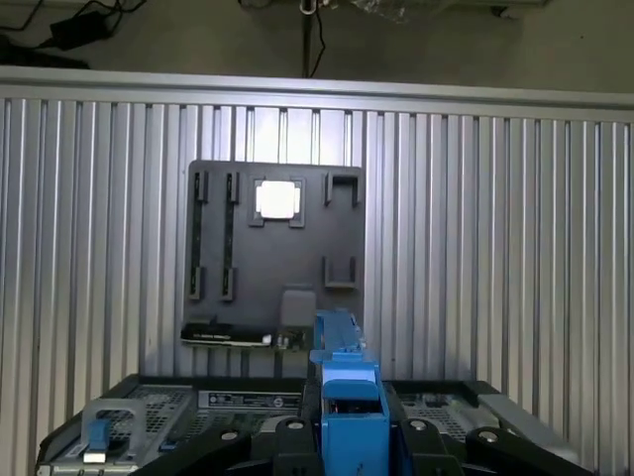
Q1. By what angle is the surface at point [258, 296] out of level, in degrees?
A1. 2

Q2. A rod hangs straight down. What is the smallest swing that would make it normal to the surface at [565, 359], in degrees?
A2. 0

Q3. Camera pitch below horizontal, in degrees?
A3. 86

